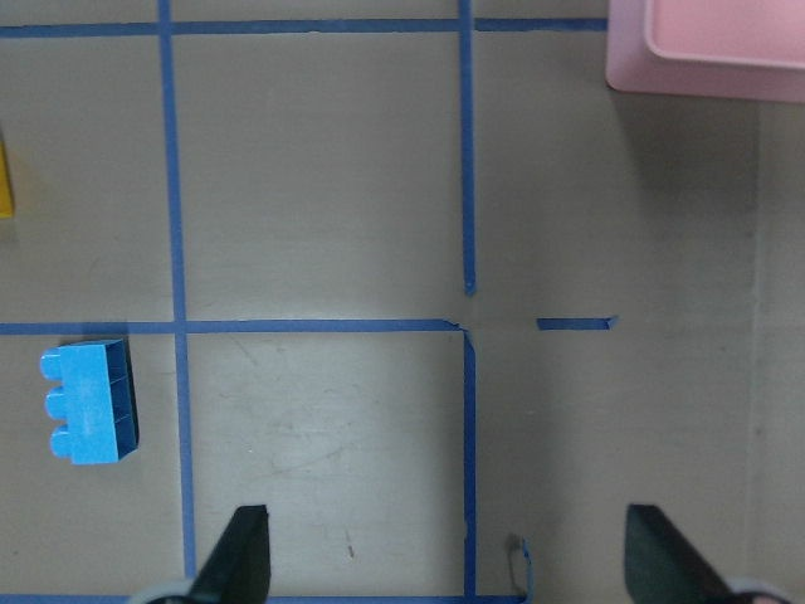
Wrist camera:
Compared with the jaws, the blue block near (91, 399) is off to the left.
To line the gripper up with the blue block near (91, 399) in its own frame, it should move 10.4 in left and 2.0 in down.
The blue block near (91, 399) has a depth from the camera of 18.1 in.
